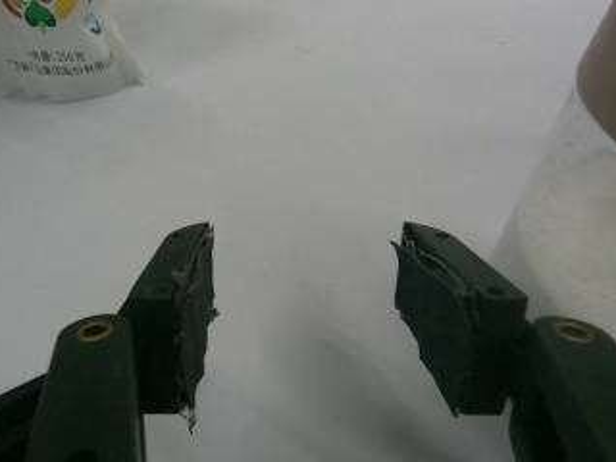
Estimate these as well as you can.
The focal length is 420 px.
Given pixel (x=76, y=79) and pixel (x=366, y=237), return the one closer to the camera.
Pixel (x=366, y=237) is closer to the camera.

Please identify which of pixel (x=378, y=201) and pixel (x=255, y=114) is nearest the camera.
Pixel (x=378, y=201) is nearer.

Depth of pixel (x=99, y=251) from the viewer? A rough figure will do.
16 cm.

Need depth of pixel (x=110, y=158) from the camera. A rough figure will do.
Around 20 cm.

Tell me how far it is between pixel (x=99, y=251) and pixel (x=76, y=79). A rough figure will do.
Roughly 13 cm.

If I'm looking through this camera, how far away is pixel (x=49, y=160)? A rough figure will do.
Estimated at 19 cm.

Find the real distance, not the image one, between pixel (x=378, y=201) and pixel (x=110, y=158). A rough figure will do.
I get 13 cm.

